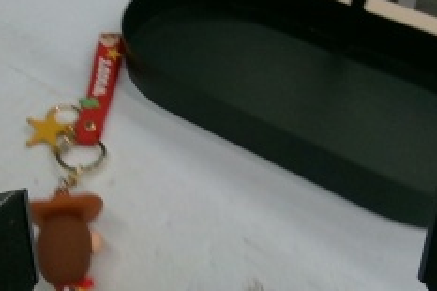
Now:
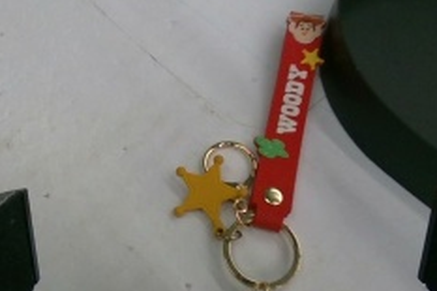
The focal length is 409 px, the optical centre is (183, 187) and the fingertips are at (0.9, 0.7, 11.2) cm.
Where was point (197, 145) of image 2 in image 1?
[43, 109]
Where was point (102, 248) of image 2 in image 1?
out of view
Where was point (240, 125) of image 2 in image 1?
[72, 96]
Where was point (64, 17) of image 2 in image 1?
out of view
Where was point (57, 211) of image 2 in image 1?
out of view
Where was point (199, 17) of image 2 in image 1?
[47, 45]
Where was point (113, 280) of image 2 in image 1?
out of view
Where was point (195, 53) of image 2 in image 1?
[45, 64]
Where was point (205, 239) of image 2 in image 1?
[47, 155]
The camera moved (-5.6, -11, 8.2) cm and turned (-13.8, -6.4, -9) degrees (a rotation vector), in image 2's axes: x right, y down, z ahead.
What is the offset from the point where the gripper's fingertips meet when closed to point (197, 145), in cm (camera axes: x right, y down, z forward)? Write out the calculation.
In image 1: (43, 109)
Lens distortion: small
Without the rotation = (43, 109) rotated by (13.8, 6.4, 9) degrees = (105, -15)
Shift in y = -15 − 145 = -160 px
Pixels from centre = -15 − 187 = -202 px
Depth = (focal length × move down − pixels from centre × move ahead) / shift = (409 × (-11) − (-202) × 8.2) / (-160) = (-4499 − (-1656.4)) / (-160) = -2842.6 / (-160) = 17.8 cm
Right of the camera = (x − centre x) × depth / focal length = (197 − 183) × 17.8 / 409 = 0.6 cm
Down from the camera = (y − centre y) × depth / focal length = (145 − 187) × 17.8 / 409 = -1.8 cm
Offset = (right, down, depth) − fingertips = (0.6, -1.8, 17.8) − (0.9, 0.7, 11.2) = (-0.3, -2.5, 6.6) cm
Would the fingertips close on that exact spot? no
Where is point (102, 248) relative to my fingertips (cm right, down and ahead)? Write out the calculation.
In image 1: out of view, so can't triangulate
Depth ≈ 16.0 cm
Right of the camera = (x − centre x) × depth / focal length = (102 − 183) × 16.0 / 409 = -3.2 cm
Down from the camera = (y − centre y) × depth / focal length = (248 − 187) × 16.0 / 409 = 2.4 cm
Offset = (right, down, depth) − fingertips = (-3.2, 2.4, 16.0) − (0.9, 0.7, 11.2) = (-4.1, 1.7, 4.8) cm
Would the fingertips close on that exact spot? no
